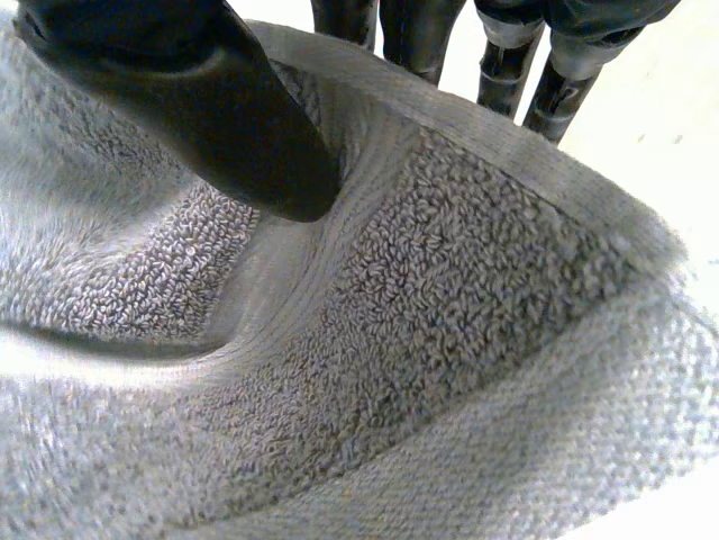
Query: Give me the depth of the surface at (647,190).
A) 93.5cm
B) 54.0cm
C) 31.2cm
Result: B
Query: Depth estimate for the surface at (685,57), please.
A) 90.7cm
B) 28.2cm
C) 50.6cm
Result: C
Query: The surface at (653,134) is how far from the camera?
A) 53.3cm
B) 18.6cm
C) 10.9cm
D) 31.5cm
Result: A
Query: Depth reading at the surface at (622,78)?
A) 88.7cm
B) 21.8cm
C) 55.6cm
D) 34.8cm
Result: C
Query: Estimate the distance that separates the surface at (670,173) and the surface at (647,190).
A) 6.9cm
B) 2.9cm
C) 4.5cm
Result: B
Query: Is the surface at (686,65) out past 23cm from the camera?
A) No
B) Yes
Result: B
